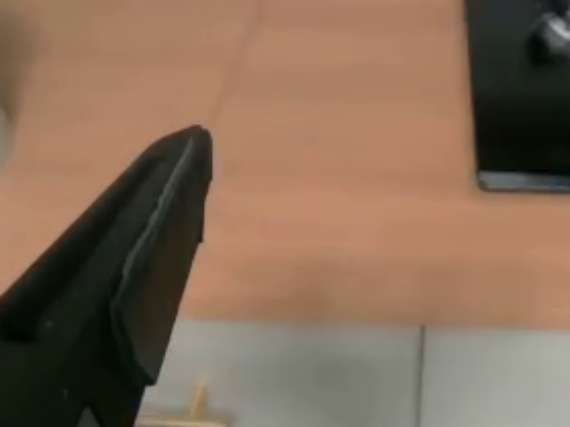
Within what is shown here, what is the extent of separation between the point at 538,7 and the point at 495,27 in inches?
2.04

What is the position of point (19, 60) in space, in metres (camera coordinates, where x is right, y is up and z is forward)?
(-0.203, 0.122, 0.564)

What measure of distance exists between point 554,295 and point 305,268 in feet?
0.470

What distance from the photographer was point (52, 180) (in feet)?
1.531

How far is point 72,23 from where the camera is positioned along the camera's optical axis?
1.950ft

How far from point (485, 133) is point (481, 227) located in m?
0.084

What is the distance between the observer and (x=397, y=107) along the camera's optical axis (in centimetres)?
47.6

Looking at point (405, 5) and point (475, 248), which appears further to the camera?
point (405, 5)

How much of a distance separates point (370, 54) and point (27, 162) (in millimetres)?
256

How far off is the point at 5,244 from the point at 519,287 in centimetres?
30.4

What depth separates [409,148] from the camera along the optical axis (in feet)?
1.470

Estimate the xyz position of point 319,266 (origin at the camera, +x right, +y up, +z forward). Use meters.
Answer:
(0.022, -0.030, 0.394)

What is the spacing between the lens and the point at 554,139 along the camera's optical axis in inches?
17.17

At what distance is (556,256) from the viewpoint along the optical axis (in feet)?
1.237

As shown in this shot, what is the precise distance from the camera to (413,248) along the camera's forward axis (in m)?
0.394

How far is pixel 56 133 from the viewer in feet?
1.634

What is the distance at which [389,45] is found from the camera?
0.527 metres

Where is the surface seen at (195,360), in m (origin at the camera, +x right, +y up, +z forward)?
(-0.058, -0.101, 0.493)

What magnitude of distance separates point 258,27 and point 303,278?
0.860 feet
